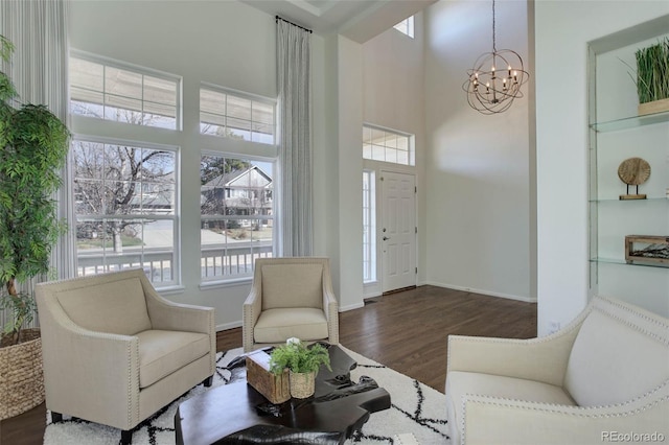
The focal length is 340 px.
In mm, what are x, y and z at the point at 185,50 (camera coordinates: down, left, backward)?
(-1870, 1619, -3646)

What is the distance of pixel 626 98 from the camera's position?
91.0 inches

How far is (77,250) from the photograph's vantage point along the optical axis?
122 inches

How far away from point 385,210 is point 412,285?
5.06 feet

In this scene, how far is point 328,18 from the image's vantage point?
438cm

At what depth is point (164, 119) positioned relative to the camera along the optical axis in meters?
3.59

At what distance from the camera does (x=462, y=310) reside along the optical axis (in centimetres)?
461

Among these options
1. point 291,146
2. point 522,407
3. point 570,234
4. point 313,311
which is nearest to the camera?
point 522,407

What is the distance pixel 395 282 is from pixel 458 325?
1910 millimetres

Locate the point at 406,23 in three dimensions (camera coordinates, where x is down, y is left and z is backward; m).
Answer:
(-3.64, -1.31, -6.12)

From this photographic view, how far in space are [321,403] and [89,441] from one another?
1.44m

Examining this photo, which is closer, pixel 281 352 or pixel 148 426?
pixel 281 352

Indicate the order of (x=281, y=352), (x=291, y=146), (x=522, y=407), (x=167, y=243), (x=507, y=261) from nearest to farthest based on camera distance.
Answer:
1. (x=522, y=407)
2. (x=281, y=352)
3. (x=167, y=243)
4. (x=291, y=146)
5. (x=507, y=261)

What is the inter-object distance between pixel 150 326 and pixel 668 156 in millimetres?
3758

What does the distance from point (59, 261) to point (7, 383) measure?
3.40 ft

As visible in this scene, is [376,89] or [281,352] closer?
[281,352]

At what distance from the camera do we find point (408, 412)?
85.7 inches

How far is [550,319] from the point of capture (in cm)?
255

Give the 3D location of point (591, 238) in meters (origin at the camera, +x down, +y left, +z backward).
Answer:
(0.12, -1.83, -2.39)

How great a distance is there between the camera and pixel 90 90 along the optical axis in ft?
10.4

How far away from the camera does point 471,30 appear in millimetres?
5695

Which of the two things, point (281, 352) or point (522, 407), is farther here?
point (281, 352)

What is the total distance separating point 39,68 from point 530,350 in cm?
412
